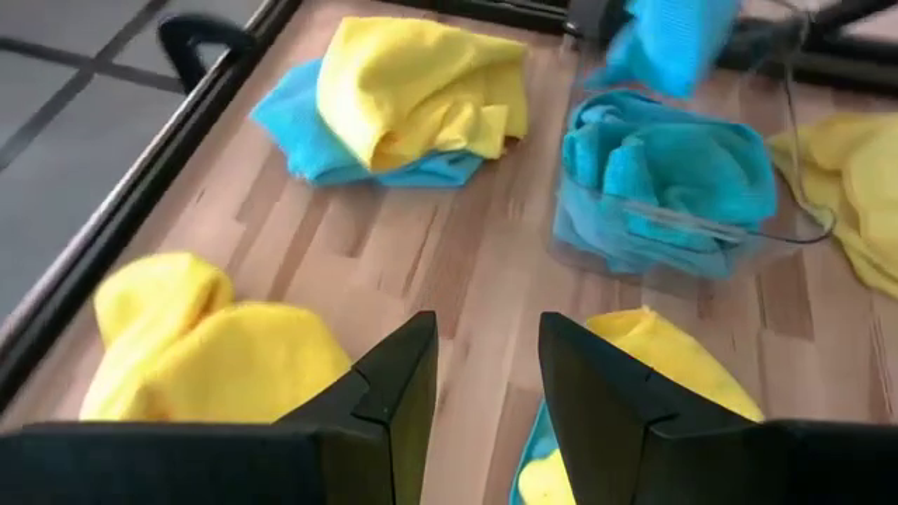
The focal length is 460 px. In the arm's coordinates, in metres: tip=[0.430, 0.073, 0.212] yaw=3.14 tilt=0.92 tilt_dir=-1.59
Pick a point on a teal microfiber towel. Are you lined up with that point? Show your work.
Teal microfiber towel: at (323, 162)
Spot straight below the gripper: (465, 469)
Gap right in the image ~ -0.110 m
Gap up in the image ~ 0.217 m
Image right, in the arm's axes = (cos(yaw), sin(yaw)) = (cos(3.14), sin(3.14)) = (-1.000, 0.002)
Image up, in the arm's axes = (-sin(yaw), cos(yaw)) = (-0.002, -1.000)
Move = gap right * image right + gap up * image up = -0.110 * (-1.000, 0.002) + 0.217 * (-0.002, -1.000) = (0.110, -0.217) m
Target = tip + move = (0.430, 0.073) + (0.110, -0.217) = (0.540, -0.144) m
Distance to move = sqrt(0.110**2 + (-0.217)**2) = 0.243 m
Lined up (within 0.02 m)? 0.243 >= 0.02, so no
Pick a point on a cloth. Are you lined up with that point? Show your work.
Cloth: at (183, 337)
Spot straight below the gripper: (465, 469)
Gap right in the image ~ -0.173 m
Gap up in the image ~ 0.066 m
Image right, in the arm's axes = (cos(yaw), sin(yaw)) = (cos(3.14), sin(3.14)) = (-1.000, 0.002)
Image up, in the arm's axes = (-sin(yaw), cos(yaw)) = (-0.002, -1.000)
Move = gap right * image right + gap up * image up = -0.173 * (-1.000, 0.002) + 0.066 * (-0.002, -1.000) = (0.173, -0.066) m
Target = tip + move = (0.430, 0.073) + (0.173, -0.066) = (0.603, 0.007) m
Distance to move = sqrt(0.173**2 + (-0.066)**2) = 0.185 m
Lined up (within 0.02 m)? 0.185 >= 0.02, so no
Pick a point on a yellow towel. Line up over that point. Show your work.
Yellow towel: at (418, 79)
Spot straight below the gripper: (465, 469)
Gap right in the image ~ -0.035 m
Gap up in the image ~ 0.289 m
Image right, in the arm's axes = (cos(yaw), sin(yaw)) = (cos(3.14), sin(3.14)) = (-1.000, 0.002)
Image up, in the arm's axes = (-sin(yaw), cos(yaw)) = (-0.002, -1.000)
Move = gap right * image right + gap up * image up = -0.035 * (-1.000, 0.002) + 0.289 * (-0.002, -1.000) = (0.034, -0.289) m
Target = tip + move = (0.430, 0.073) + (0.034, -0.289) = (0.464, -0.216) m
Distance to move = sqrt(0.034**2 + (-0.289)**2) = 0.291 m
Lined up before the move (within 0.02 m)? 0.291 >= 0.02, so no
